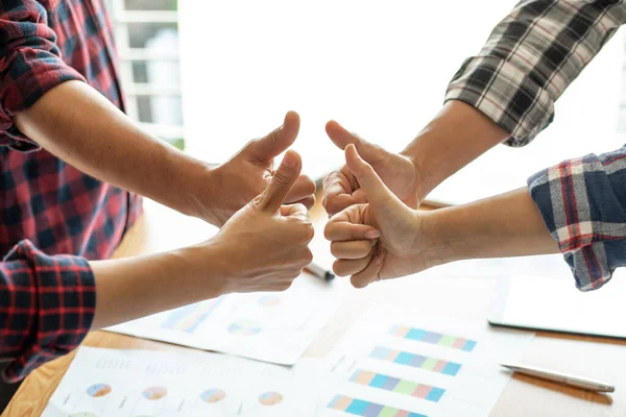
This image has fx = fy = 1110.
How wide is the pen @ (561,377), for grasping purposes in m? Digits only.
0.01
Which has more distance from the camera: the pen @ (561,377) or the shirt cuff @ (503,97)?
shirt cuff
